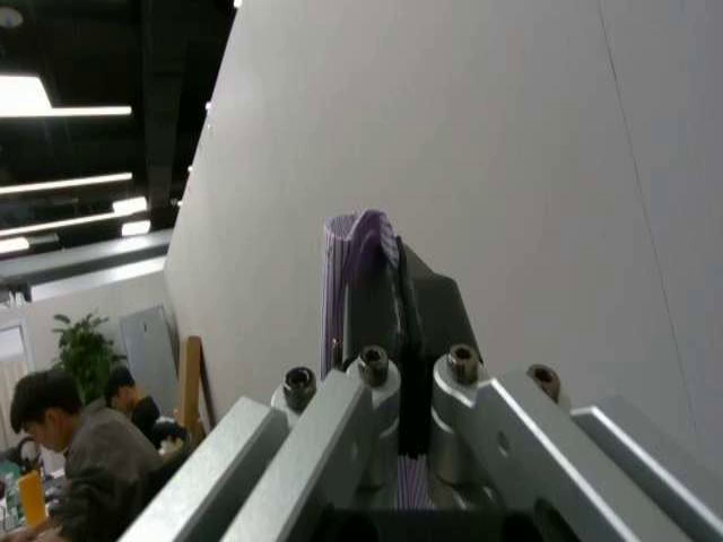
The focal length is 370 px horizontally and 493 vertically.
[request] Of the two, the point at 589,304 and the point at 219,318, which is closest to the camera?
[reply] point at 589,304
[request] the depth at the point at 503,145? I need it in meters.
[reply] 0.67
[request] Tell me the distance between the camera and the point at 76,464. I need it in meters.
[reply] 1.32
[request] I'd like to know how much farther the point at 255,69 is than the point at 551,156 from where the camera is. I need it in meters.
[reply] 0.88
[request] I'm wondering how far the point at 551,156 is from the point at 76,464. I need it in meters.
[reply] 1.67
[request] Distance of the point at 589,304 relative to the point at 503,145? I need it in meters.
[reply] 0.25
